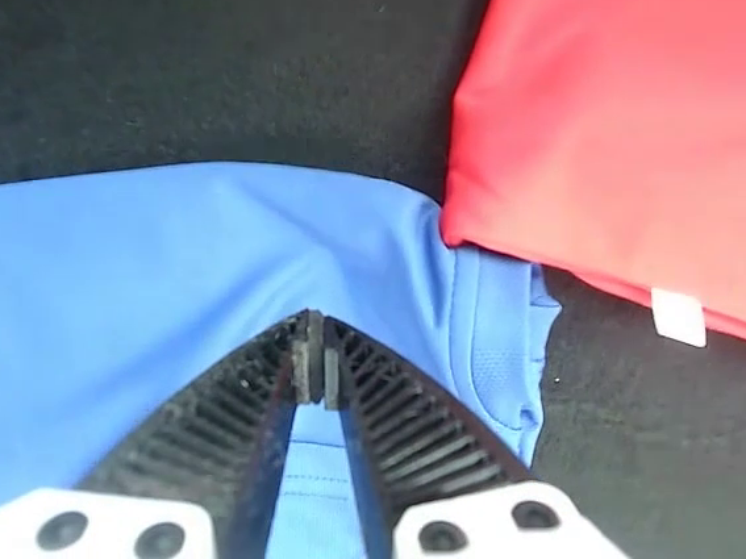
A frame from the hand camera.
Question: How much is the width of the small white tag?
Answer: 1.6 cm

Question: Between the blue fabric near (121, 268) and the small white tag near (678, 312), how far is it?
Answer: 18.2 cm

